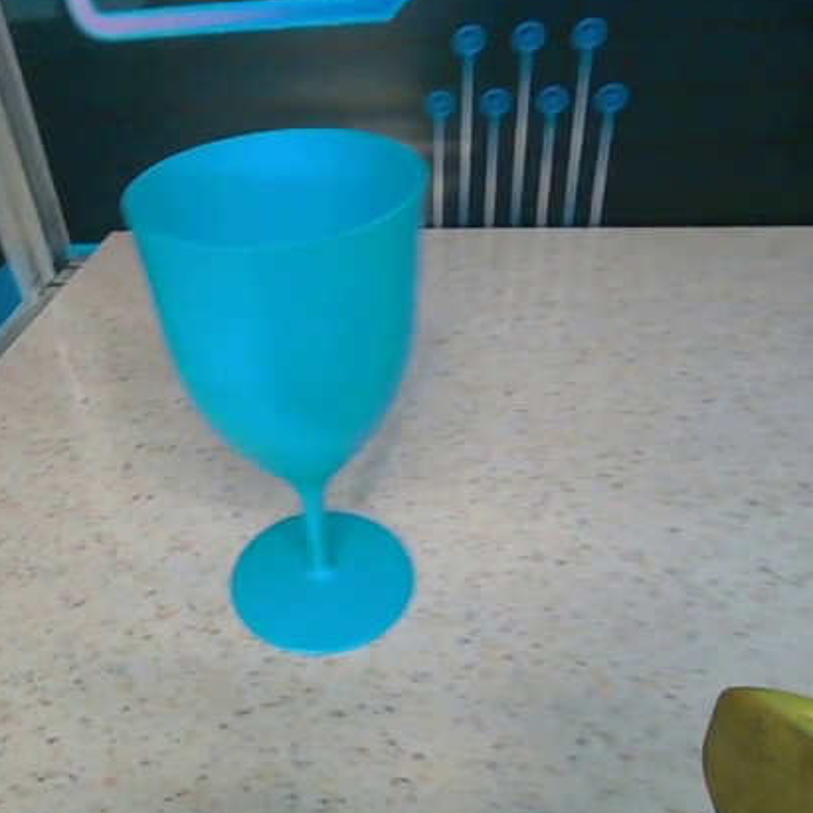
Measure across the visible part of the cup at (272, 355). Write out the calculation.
Physical size: about 18.2 cm
Endpoints: (272, 131), (272, 643)
Size in pixels = 643 - 131 = 512 px
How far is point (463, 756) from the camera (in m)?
0.251
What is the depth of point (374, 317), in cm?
20.1
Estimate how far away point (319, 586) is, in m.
0.307
